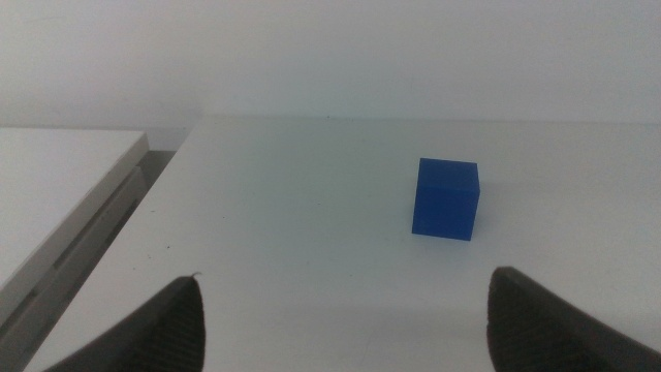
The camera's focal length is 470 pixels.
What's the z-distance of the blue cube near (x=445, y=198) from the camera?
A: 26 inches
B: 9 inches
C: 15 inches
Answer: C
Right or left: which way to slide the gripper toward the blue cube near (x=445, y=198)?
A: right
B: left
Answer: A
